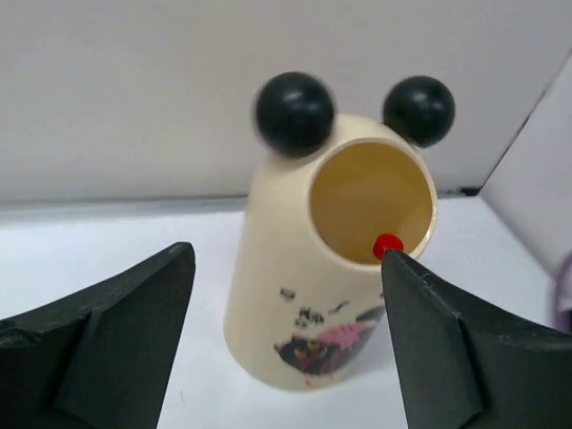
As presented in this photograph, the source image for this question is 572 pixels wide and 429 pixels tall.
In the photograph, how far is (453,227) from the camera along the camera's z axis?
2.809 feet

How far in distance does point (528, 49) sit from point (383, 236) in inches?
21.90

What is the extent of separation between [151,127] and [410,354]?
62.5cm

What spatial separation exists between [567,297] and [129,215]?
832mm

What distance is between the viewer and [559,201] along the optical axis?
2.666 ft

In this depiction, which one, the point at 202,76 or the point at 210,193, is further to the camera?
the point at 210,193

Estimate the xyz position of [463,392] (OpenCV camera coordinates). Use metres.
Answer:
(0.031, 0.032, 0.072)

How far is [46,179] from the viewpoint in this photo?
0.673 m

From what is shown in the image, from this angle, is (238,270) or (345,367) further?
(345,367)

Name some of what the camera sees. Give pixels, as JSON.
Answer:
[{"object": "red cap", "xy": [387, 246]}]

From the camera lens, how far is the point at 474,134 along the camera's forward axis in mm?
870

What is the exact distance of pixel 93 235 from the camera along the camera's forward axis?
2.168ft

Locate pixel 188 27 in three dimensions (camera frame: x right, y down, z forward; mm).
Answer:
(-132, -254, 562)

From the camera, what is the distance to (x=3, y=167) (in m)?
0.639

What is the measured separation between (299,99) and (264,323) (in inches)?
10.10

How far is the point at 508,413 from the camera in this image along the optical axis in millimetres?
59

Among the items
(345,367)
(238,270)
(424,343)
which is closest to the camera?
(424,343)

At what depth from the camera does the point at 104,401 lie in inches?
3.44
